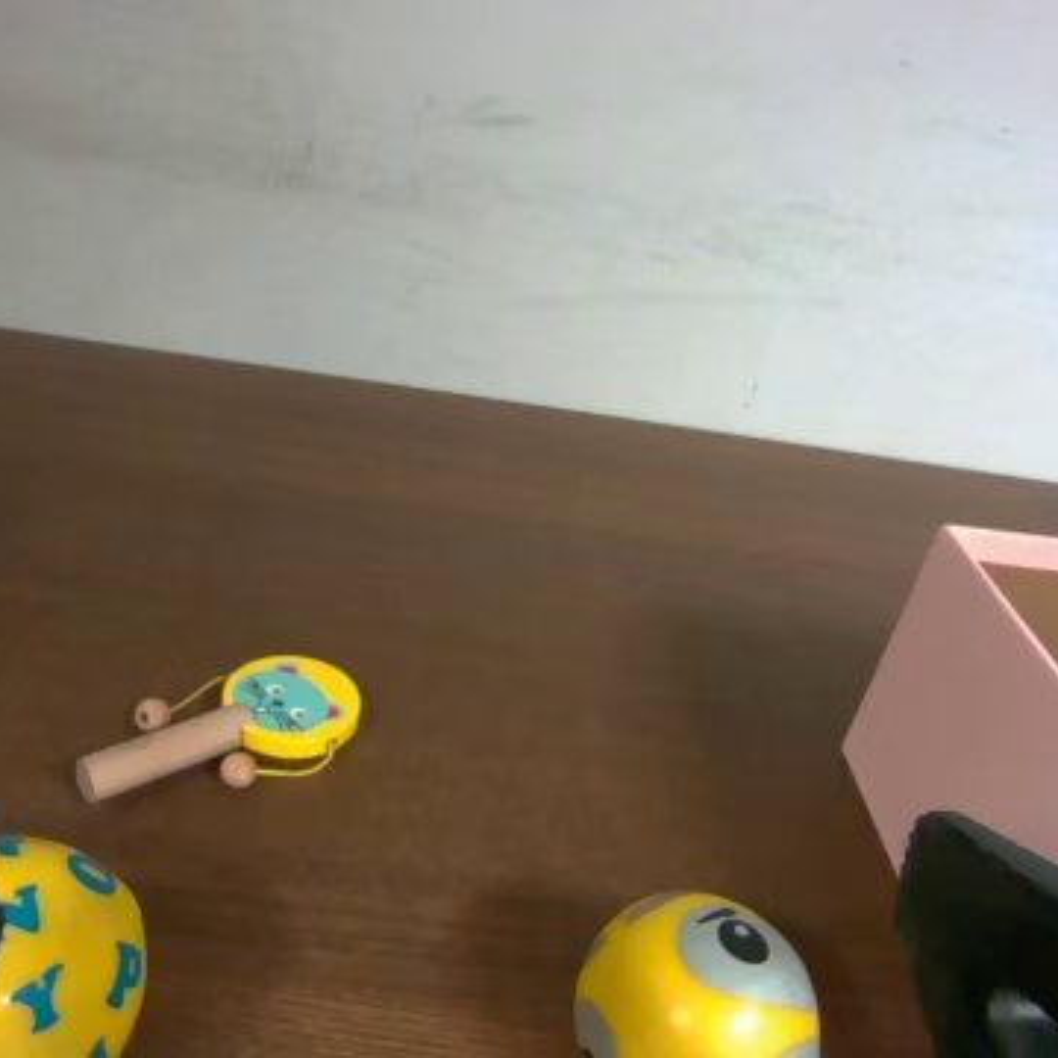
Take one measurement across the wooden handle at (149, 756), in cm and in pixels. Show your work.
True size ≈ 5.7 cm
Opposite edges: (81, 782), (249, 719)
Size in pixels = √((249 − 81)² + (782 − 719)²) = 179 px
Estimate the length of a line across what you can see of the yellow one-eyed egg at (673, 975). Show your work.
True size ≈ 5.4 cm
Opposite edges: (580, 975), (809, 975)
Size in pixels = 809 − 580 = 229 px
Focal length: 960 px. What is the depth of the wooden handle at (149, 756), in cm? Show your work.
Distance = focal length × true size / size in pixels = 960 × 5.7 / 179 = 30.6 cm
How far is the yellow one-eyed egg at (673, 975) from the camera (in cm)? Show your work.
Distance = focal length × true size / size in pixels = 960 × 5.4 / 229 = 22.6 cm
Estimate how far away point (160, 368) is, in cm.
60.2
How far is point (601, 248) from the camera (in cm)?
57.0
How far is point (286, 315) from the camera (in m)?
0.608
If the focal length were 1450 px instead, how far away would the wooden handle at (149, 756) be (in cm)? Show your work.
Distance = focal length × true size / size in pixels = 1450 × 5.7 / 179 = 46.2 cm
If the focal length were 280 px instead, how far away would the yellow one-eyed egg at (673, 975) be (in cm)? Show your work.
Distance = focal length × true size / size in pixels = 280 × 5.4 / 229 = 6.6 cm
